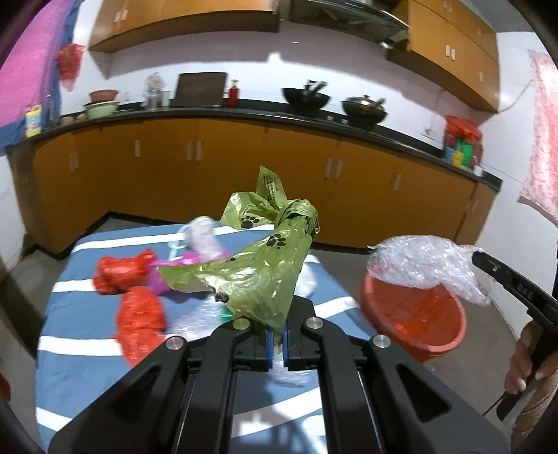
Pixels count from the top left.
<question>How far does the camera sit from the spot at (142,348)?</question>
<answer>172 mm.</answer>
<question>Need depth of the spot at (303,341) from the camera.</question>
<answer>74 mm.</answer>
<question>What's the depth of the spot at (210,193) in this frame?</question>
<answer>1189 mm.</answer>
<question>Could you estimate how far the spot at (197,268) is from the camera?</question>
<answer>86 mm.</answer>
